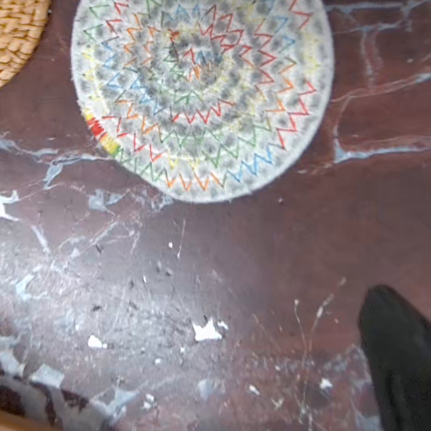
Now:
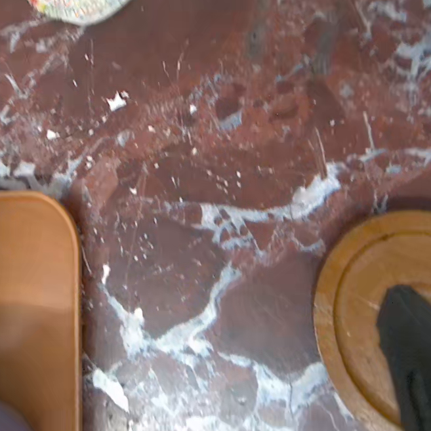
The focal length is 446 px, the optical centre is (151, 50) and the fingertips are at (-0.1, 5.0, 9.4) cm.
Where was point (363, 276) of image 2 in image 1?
out of view
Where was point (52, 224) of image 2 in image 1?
out of view
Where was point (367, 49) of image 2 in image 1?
out of view
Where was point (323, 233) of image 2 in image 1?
out of view
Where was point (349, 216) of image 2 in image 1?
out of view
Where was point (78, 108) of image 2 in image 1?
[143, 318]
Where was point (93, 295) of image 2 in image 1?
out of view
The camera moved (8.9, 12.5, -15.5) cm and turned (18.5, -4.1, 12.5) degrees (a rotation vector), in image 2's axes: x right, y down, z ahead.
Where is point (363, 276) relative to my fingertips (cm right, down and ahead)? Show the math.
Same point in image 1: out of view, so can't triangulate
Estimated depth ≈ 23.8 cm
Right of the camera ≈ 11.4 cm
Down from the camera ≈ 11.3 cm
Offset = (right, down, depth) − fingertips = (11.4, 11.3, 23.8) − (-0.1, 5.0, 9.4) = (11.5, 6.3, 14.4) cm
Is that point where the fingertips would close? no
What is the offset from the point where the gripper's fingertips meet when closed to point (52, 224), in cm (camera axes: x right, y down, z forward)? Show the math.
Same point in image 1: out of view, so can't triangulate
Estimated depth ≈ 28.5 cm
Right of the camera ≈ -6.3 cm
Down from the camera ≈ 10.4 cm
Offset = (right, down, depth) − fingertips = (-6.3, 10.4, 28.5) − (-0.1, 5.0, 9.4) = (-6.2, 5.4, 19.1) cm
Is that point where the fingertips would close? no
